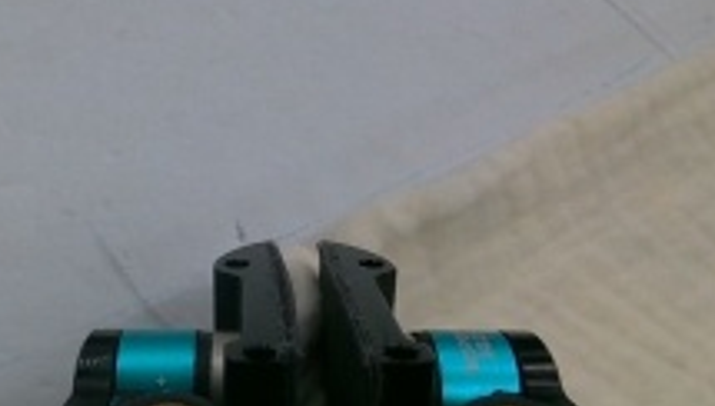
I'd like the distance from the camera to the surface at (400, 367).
74 mm.
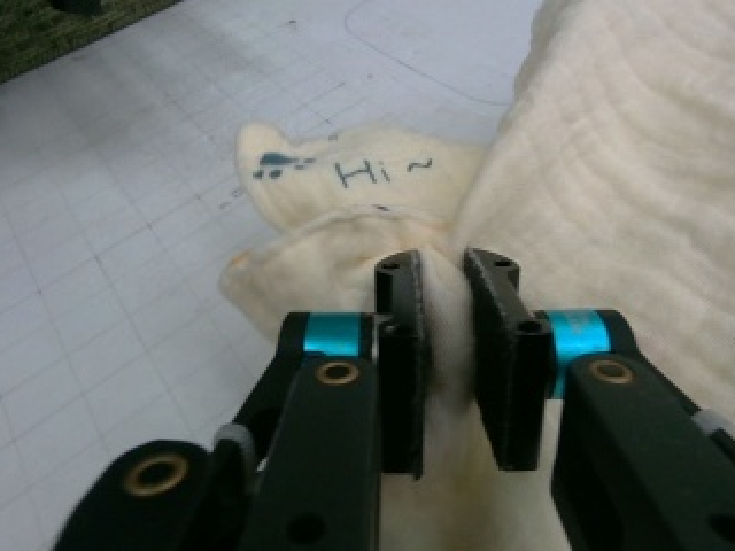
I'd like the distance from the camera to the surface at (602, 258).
167 mm.
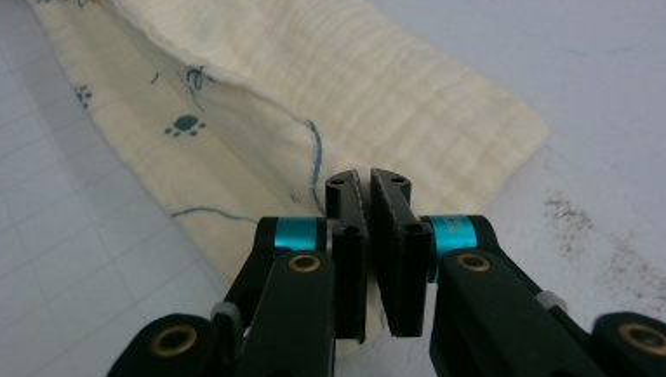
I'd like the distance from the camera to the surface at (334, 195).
94 mm.
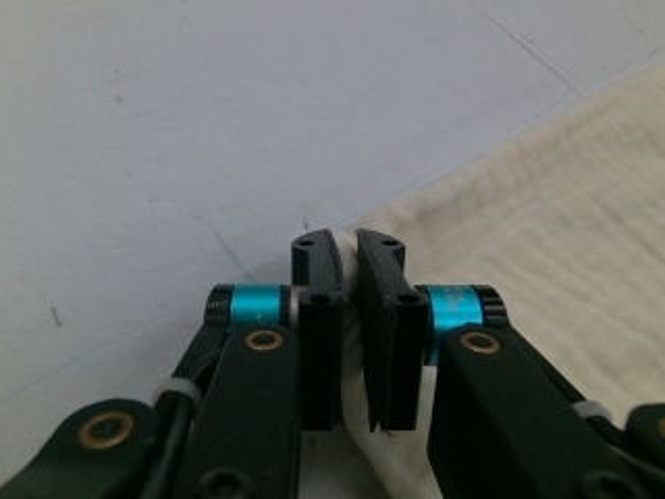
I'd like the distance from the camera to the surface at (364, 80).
160 mm.
